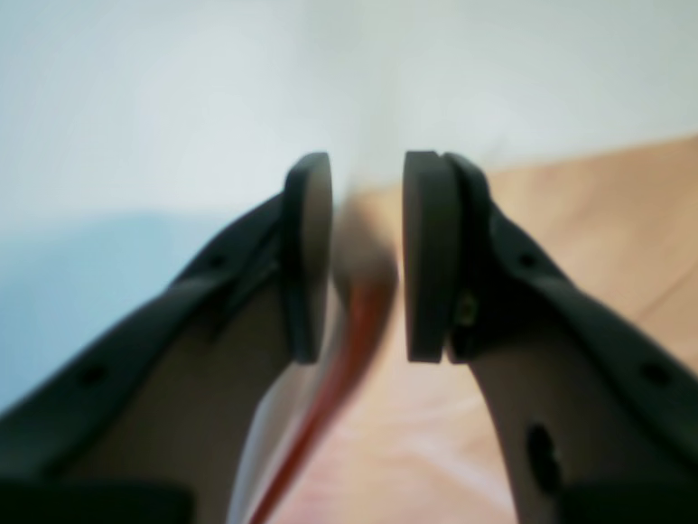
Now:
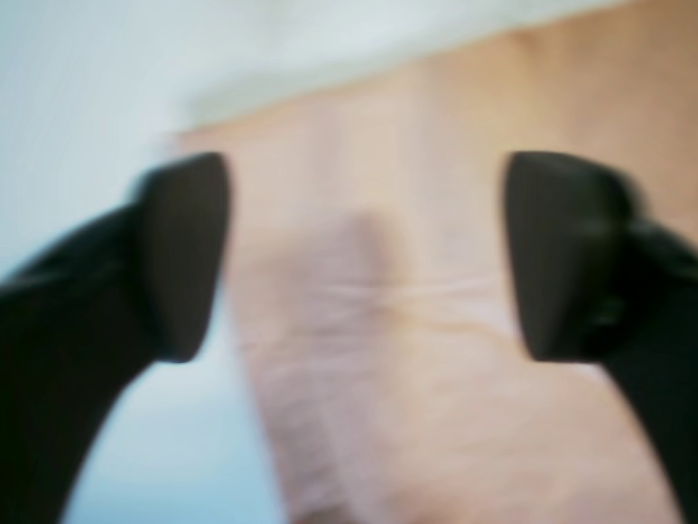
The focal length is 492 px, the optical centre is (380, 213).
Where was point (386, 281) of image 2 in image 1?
[355, 385]
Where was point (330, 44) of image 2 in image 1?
[322, 140]
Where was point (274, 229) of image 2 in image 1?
hidden
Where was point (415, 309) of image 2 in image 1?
[381, 416]
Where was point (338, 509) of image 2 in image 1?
out of view
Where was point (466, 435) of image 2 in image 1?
out of view
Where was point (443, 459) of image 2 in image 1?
out of view
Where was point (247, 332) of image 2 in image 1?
hidden
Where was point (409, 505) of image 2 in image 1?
out of view
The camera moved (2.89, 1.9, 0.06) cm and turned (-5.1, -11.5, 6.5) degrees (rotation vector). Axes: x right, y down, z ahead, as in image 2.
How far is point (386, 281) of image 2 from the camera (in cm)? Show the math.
Same point in image 1: (355, 385)
Lens distortion: small
With the camera's turn undone = (355, 385) rotated by (5.1, 11.5, -6.5) degrees = (471, 335)
Shift in x = 471 - 386 = 85 px
Pixels from centre = 471 - 380 = 91 px
Depth = (focal length * move right - pixels from centre * move ahead) / shift = (492 * 2.89 - 91 * 0.06) / 85 = (1421.88 - 5.46) / 85 = 1416.42 / 85 = 16.7 cm
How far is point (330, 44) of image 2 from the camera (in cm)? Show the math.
Same point in image 1: (322, 140)
Lens distortion: small
With the camera's turn undone = (322, 140) rotated by (5.1, 11.5, -6.5) degrees = (410, 97)
Shift in x = 410 - 330 = 80 px
Pixels from centre = 410 - 380 = 30 px
Depth = (focal length * move right - pixels from centre * move ahead) / shift = (492 * 2.89 - 30 * 0.06) / 80 = (1421.88 - 1.8) / 80 = 1420.08 / 80 = 17.8 cm
